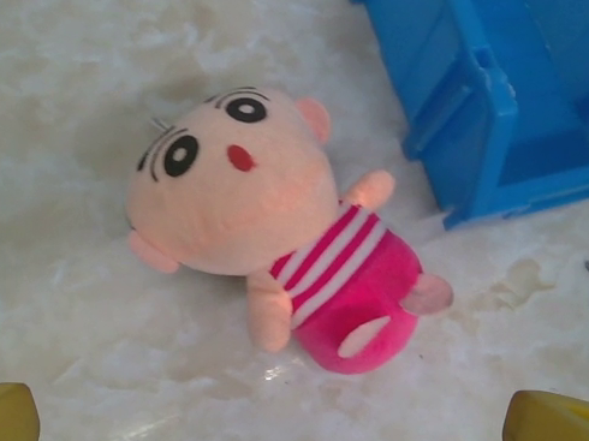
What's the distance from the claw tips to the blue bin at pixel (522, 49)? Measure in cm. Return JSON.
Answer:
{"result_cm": 38.0}
